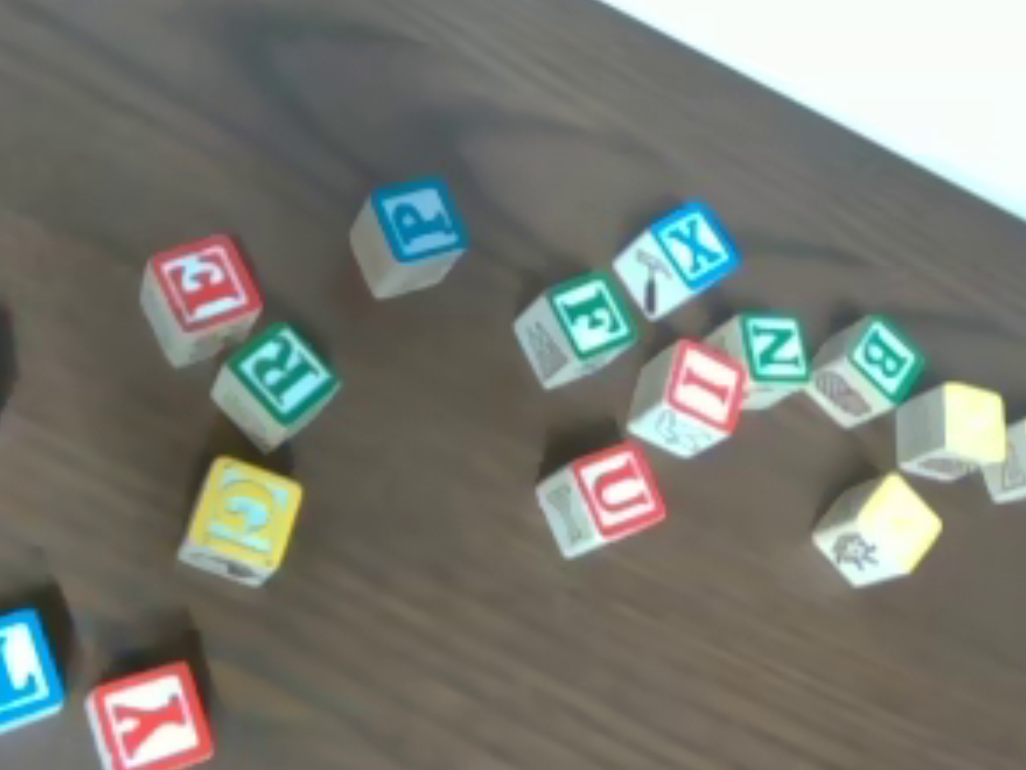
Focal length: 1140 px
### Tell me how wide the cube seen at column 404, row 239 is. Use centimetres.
Approximately 3.9cm.

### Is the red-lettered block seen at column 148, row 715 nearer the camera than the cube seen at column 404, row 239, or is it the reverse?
The red-lettered block.

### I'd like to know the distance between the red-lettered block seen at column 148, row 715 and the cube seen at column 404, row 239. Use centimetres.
Approximately 18.6cm.

